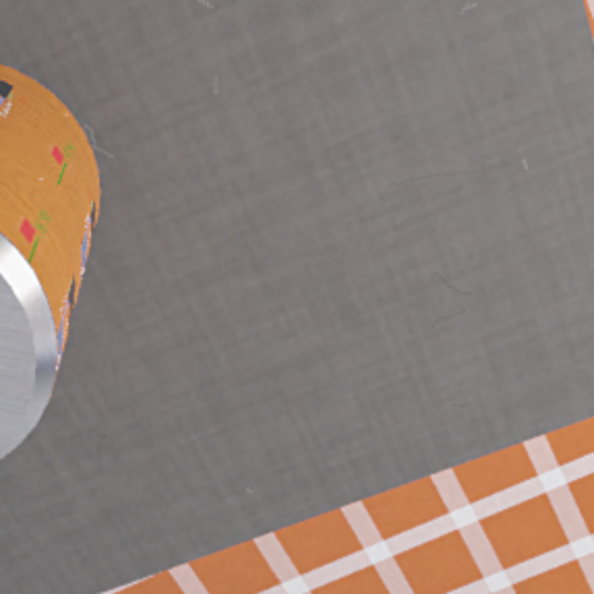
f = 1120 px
Operator: Estimate how far from the lens the surface at <572, 282> is. Reply in plain English.
Robot: The distance from the camera to the surface at <572, 282> comes out to 360 mm.
Operator: Find the distance between the surface at <342, 249> and the surface at <520, 359>. Reply in plain English.
Robot: distance from the surface at <342, 249> to the surface at <520, 359> is roughly 72 mm
Operator: distance camera the surface at <497, 464>
Reply in plain English.
Robot: The camera is separated from the surface at <497, 464> by 387 mm.
Operator: Depth to the surface at <342, 249>, please. Reply in plain English.
Robot: The surface at <342, 249> lies at roughly 350 mm from the camera.
Operator: Tell me the distance between the surface at <456, 344> and the surface at <414, 443>. Reply in plain English.
Robot: Measured point to point, the surface at <456, 344> and the surface at <414, 443> are 39 mm apart.
Operator: The surface at <414, 443> — depth? Reply in plain English.
Robot: The distance from the camera to the surface at <414, 443> comes out to 381 mm.
Operator: Tell me how far it is between the surface at <205, 439> and the surface at <497, 464>. Reply in plain English.
Robot: Straight-line distance, the surface at <205, 439> to the surface at <497, 464>: 101 mm.
Operator: Give me the depth of the surface at <456, 344>. Reply in plain English.
Robot: Seen from the camera, the surface at <456, 344> lies at a depth of 366 mm.
